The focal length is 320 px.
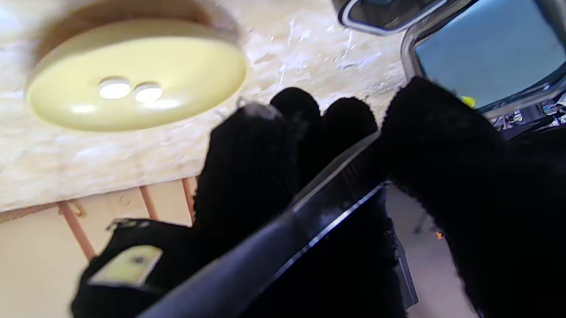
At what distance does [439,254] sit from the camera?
89.0cm

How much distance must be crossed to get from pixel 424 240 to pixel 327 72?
77.8 cm

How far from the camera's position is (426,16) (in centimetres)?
17.0

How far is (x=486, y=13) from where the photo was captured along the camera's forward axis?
154 mm

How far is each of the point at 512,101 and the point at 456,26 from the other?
1.87 inches

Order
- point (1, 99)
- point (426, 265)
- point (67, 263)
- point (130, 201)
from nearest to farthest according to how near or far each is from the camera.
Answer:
point (1, 99) → point (67, 263) → point (130, 201) → point (426, 265)

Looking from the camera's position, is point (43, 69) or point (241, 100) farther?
point (241, 100)

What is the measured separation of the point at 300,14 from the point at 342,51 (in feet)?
0.236

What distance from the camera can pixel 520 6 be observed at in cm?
14.3

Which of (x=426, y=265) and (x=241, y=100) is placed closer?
(x=241, y=100)

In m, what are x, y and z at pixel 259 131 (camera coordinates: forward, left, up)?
(0.078, 0.006, 0.007)

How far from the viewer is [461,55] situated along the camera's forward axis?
16.4 cm

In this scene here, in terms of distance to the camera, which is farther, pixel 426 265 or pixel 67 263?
pixel 426 265

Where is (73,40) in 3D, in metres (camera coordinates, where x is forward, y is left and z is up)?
(0.120, 0.076, 0.043)

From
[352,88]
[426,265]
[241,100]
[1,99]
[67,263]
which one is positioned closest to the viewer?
[1,99]

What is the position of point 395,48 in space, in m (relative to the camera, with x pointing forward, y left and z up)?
(0.258, -0.090, 0.089)

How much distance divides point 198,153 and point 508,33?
1.127ft

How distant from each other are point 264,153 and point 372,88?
0.313m

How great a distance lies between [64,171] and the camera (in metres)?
0.313

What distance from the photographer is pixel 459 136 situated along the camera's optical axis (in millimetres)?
70

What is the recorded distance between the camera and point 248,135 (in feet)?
0.256

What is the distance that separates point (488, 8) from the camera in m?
0.153

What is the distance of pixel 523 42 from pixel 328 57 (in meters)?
0.121
